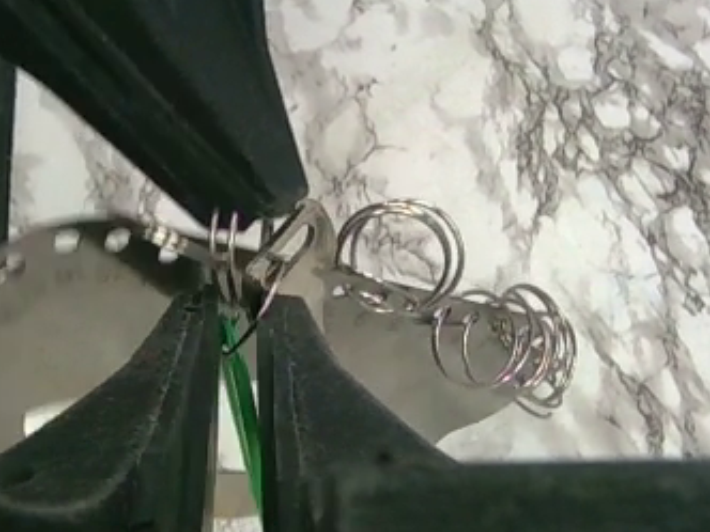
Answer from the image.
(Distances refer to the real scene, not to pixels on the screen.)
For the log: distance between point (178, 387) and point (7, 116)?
44.3 cm

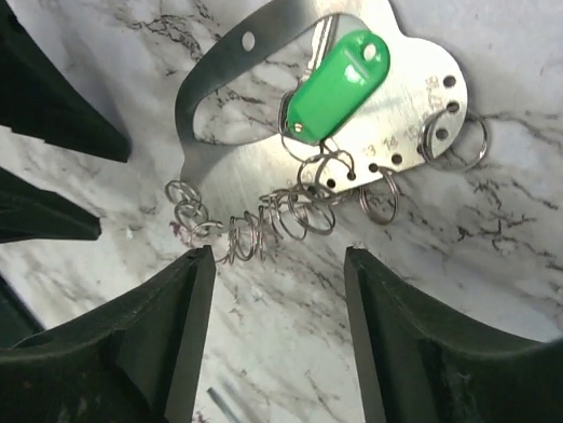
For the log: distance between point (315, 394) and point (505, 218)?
13.4 cm

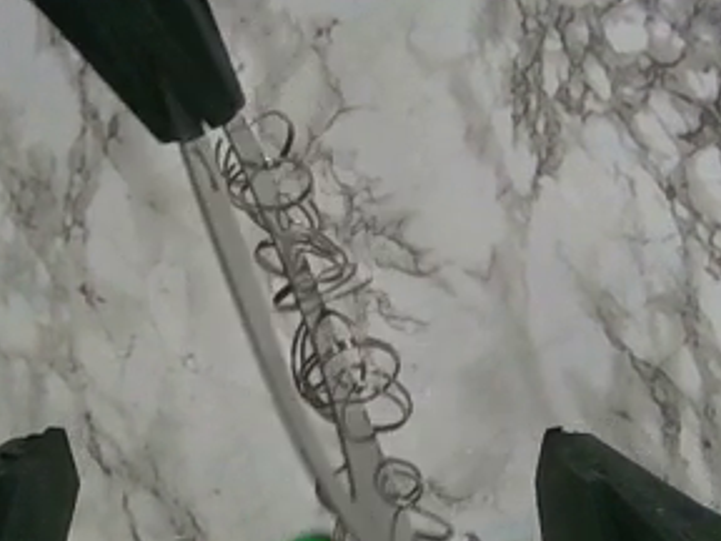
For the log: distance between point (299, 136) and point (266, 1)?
8.4 cm

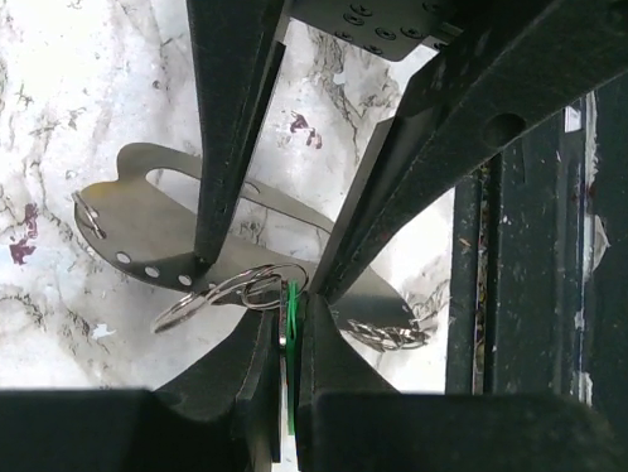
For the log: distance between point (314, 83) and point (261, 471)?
20.5 cm

